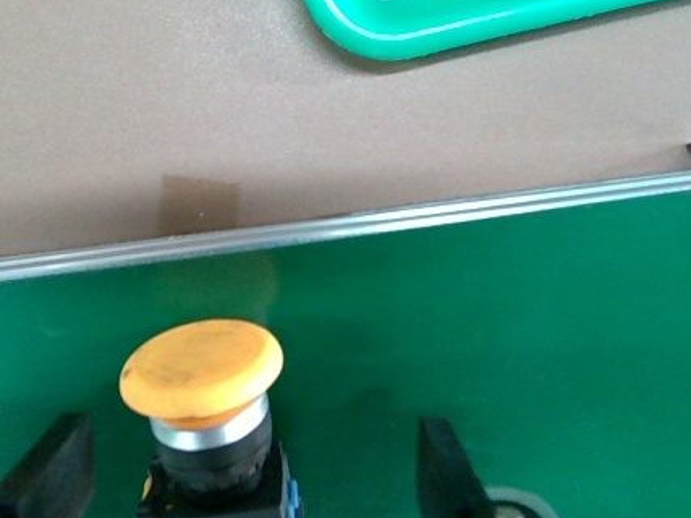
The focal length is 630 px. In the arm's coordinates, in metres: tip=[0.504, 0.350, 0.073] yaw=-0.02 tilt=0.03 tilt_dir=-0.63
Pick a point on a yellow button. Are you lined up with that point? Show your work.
Yellow button: pixel (198, 371)
Spot straight below the gripper: (260, 439)
Offset right in the picture ≈ -0.014 m
Offset up in the picture ≈ 0.026 m
Picture right, in the arm's axes = (cos(yaw), sin(yaw)) = (cos(-0.02), sin(-0.02)) = (1.000, -0.020)
Picture up, in the arm's axes = (-sin(yaw), cos(yaw)) = (0.020, 1.000)
Move = offset right * picture right + offset up * picture up = -0.014 * (1.000, -0.020) + 0.026 * (0.020, 1.000) = (-0.013, 0.026) m
New position = tip + move = (0.504, 0.350) + (-0.013, 0.026) = (0.491, 0.376) m
Distance to move = sqrt((-0.013)^2 + 0.026^2) = 0.029 m
Lined up (within 0.02 m)? 0.029 >= 0.02, so no
